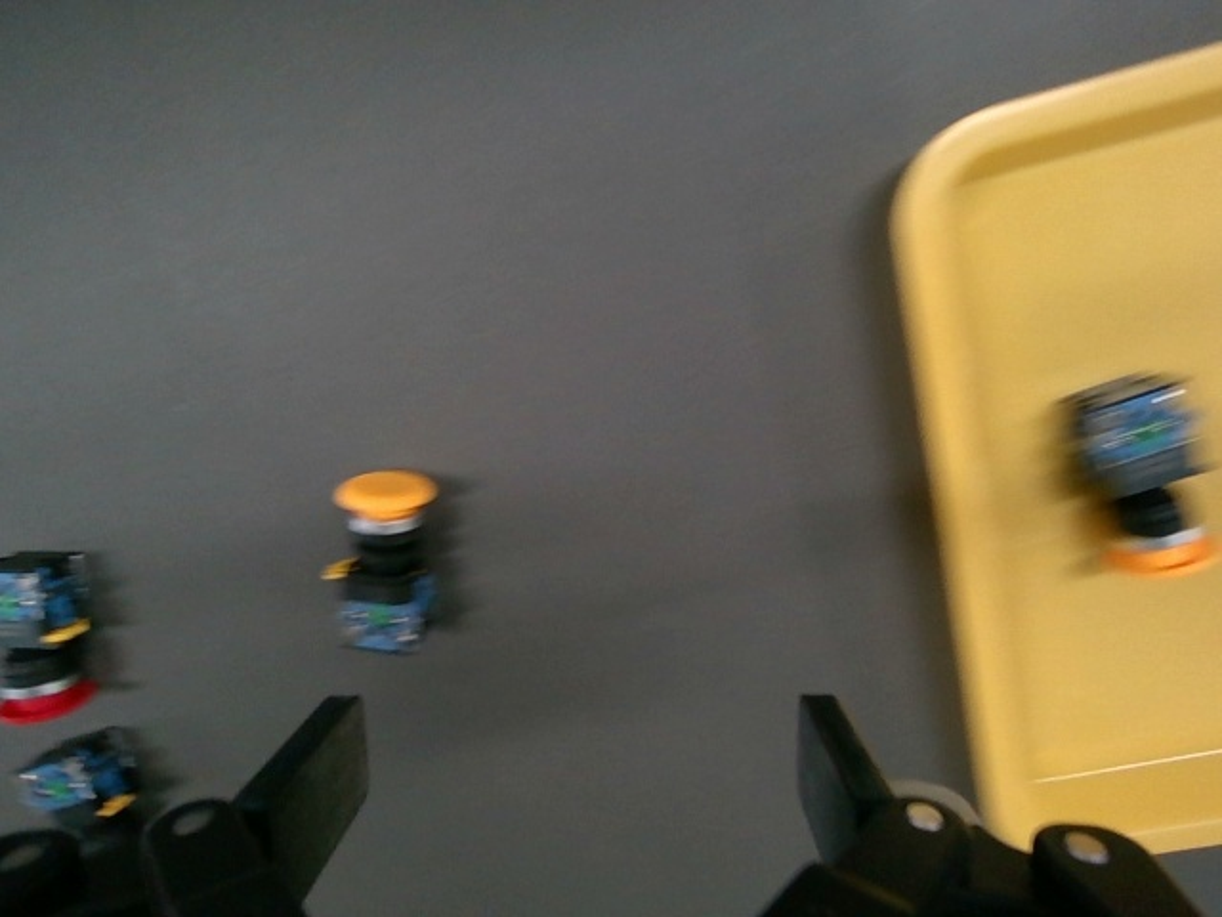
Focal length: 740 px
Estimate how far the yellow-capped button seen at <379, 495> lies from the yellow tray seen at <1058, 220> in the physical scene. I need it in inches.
11.8 inches.

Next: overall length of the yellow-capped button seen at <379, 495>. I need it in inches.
1.7 inches.

